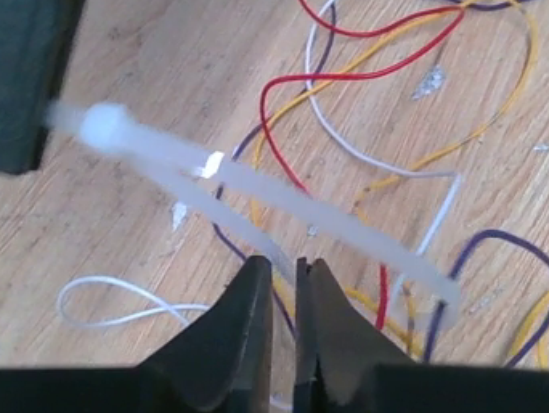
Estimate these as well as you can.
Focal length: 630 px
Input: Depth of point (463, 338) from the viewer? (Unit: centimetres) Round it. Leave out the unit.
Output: 20
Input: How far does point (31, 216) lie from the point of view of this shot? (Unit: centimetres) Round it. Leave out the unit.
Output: 31
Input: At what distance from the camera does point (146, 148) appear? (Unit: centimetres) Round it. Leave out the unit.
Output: 11
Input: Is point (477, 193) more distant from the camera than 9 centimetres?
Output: yes
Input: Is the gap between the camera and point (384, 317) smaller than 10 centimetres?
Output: no
